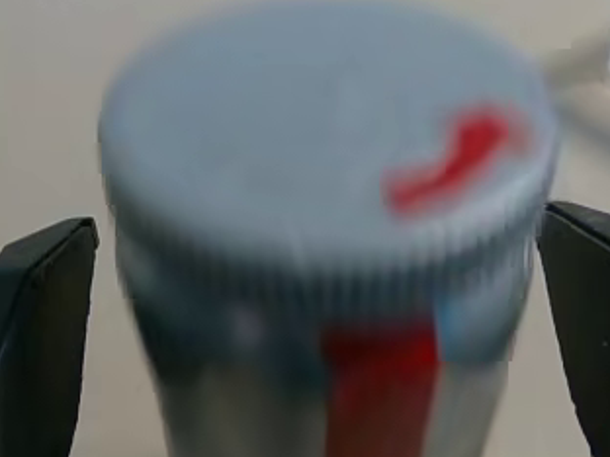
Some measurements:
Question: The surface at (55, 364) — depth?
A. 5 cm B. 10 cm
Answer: B

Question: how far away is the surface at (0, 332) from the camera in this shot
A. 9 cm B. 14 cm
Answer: A

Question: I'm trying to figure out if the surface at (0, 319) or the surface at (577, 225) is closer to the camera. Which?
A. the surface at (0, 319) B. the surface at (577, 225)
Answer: A

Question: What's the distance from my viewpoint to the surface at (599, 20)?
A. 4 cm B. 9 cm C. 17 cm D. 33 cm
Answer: D

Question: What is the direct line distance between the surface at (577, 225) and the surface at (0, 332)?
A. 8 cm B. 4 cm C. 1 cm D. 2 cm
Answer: A

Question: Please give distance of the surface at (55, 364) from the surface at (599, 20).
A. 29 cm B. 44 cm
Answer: A

